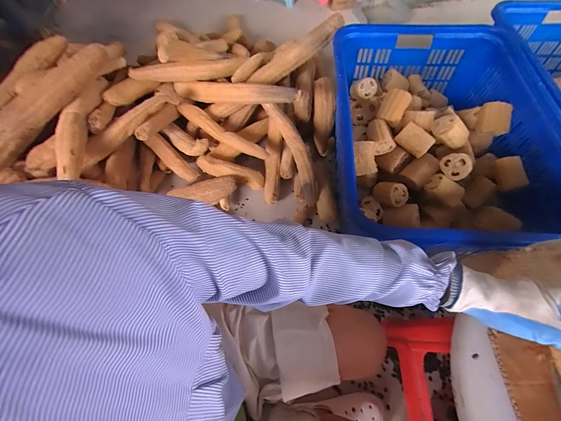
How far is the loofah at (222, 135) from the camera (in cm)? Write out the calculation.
Opposite edges: (178, 105), (264, 159)
Physical size ≈ 37.8 cm
Apparent size = √((264 − 178)² + (159 − 105)²) = 102 px
Focal length ≈ 270 px
Distance from the camera = focal length × physical size ÷ apparent size = 270 × 37.8 ÷ 102 = 100.1 cm
